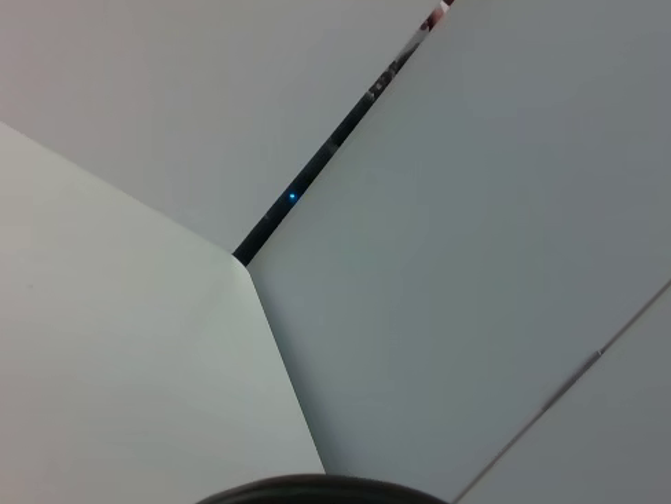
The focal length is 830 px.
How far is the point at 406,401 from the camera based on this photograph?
590 mm

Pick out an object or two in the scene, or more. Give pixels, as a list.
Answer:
- handle (315, 493)

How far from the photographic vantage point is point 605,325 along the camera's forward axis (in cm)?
48.8

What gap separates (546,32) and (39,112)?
16.40 inches

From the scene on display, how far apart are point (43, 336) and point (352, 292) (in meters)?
0.278

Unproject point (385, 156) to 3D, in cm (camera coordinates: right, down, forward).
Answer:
(4.5, -8.6, 74.9)

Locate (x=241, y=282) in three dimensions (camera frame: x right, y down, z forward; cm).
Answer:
(-8.9, 2.9, 78.6)

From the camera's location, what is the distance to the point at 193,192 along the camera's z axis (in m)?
0.781

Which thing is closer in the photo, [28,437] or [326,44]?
[28,437]

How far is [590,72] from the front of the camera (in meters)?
0.591

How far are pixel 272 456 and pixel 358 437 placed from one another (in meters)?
0.079

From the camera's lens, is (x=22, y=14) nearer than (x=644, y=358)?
No

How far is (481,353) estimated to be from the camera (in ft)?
1.815

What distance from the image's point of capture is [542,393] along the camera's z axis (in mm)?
502

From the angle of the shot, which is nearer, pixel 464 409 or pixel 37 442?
pixel 37 442

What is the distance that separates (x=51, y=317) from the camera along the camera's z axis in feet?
1.678

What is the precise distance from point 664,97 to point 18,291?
1.371 feet

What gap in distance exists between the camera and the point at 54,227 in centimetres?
61.0
